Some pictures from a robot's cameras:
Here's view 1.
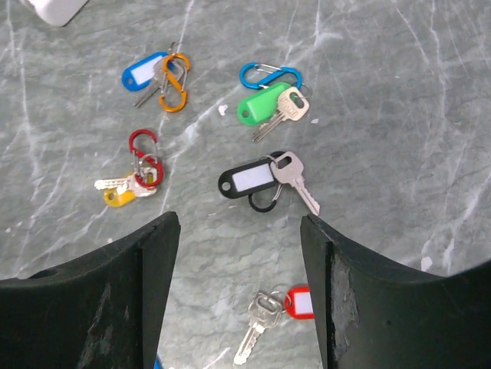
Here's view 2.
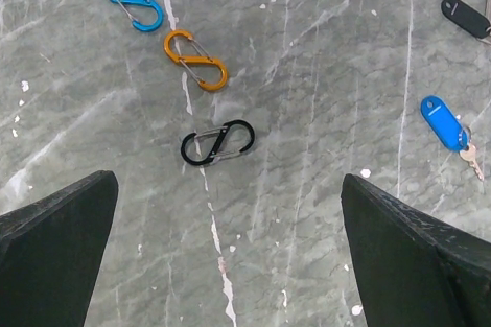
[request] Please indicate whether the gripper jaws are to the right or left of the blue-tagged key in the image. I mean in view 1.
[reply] Right.
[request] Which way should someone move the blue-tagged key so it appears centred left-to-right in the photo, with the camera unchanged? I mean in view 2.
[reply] Left.
